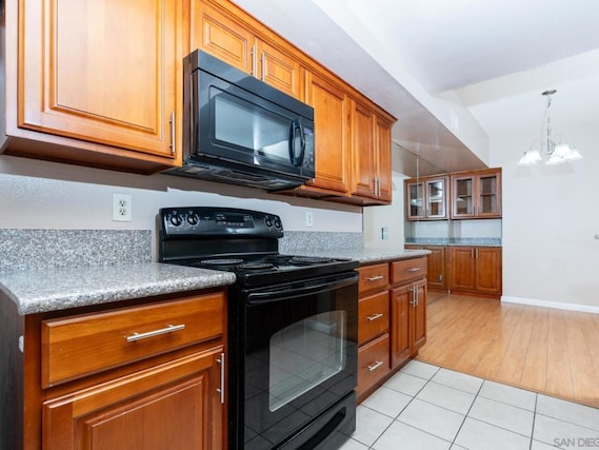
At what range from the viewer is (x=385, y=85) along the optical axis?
2155 millimetres

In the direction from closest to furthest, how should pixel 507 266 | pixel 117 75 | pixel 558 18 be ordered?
pixel 117 75
pixel 558 18
pixel 507 266

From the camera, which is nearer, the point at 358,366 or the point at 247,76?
the point at 247,76

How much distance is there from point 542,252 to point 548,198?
29.2 inches

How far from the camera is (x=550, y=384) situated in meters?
2.13

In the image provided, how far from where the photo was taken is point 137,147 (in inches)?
45.8

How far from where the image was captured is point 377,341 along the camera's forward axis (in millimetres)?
1931

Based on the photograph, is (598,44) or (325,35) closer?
(325,35)

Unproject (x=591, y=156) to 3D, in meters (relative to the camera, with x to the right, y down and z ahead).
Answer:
(3.73, -0.88, 4.09)

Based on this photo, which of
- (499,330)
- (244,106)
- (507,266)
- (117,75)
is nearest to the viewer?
(117,75)

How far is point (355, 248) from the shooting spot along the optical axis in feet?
8.97

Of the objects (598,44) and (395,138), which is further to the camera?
(395,138)

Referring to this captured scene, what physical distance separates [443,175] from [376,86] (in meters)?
3.50

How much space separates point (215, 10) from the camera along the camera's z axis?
1384mm

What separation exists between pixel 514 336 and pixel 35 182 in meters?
3.83

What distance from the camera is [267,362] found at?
1136 millimetres

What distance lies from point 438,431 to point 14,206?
2.10 m

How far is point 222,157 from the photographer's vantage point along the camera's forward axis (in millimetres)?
1330

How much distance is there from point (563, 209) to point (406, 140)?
2565mm

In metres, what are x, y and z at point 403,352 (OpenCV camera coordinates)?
(0.73, 0.89, 2.23)

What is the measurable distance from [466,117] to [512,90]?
63 centimetres

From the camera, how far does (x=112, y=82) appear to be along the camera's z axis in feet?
3.61

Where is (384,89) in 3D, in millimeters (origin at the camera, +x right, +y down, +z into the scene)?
(587, -934, 2202)
